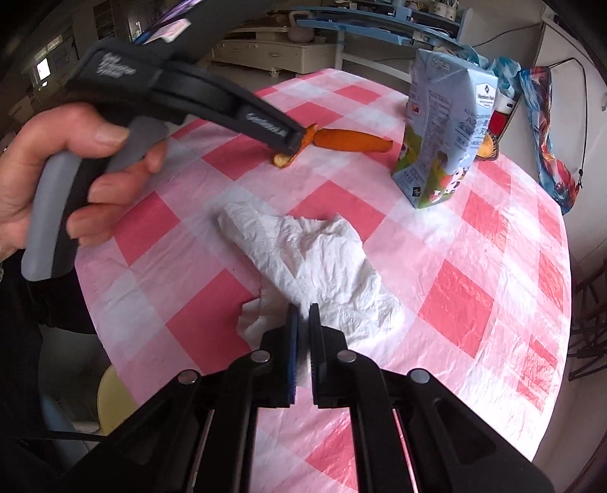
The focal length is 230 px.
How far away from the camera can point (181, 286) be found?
133 mm

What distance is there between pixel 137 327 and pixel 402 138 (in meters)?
0.301

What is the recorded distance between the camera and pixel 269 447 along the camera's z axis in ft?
0.295

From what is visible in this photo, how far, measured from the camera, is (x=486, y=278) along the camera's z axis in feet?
0.468

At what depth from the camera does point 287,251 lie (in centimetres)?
13.6

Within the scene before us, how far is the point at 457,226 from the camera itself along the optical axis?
0.167 meters

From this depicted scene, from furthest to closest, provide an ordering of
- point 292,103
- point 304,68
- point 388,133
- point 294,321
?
point 304,68 → point 292,103 → point 388,133 → point 294,321

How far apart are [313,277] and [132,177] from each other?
11.8cm

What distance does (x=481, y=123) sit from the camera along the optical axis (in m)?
0.095

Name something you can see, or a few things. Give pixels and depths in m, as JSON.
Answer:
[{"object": "crumpled white tissue", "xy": [314, 258], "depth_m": 0.133}, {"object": "peel", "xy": [352, 141], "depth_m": 0.194}]

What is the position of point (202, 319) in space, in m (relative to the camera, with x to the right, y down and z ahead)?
(-0.059, 0.038, 0.124)

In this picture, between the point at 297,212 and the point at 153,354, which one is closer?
the point at 153,354

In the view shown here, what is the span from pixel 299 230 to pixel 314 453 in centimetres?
13.2

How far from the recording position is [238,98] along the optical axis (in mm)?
84

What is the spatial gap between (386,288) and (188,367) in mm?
127

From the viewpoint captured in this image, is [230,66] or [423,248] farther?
[230,66]

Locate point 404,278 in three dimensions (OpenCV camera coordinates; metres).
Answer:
(0.066, 0.015, 0.142)

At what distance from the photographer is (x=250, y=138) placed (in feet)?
0.688
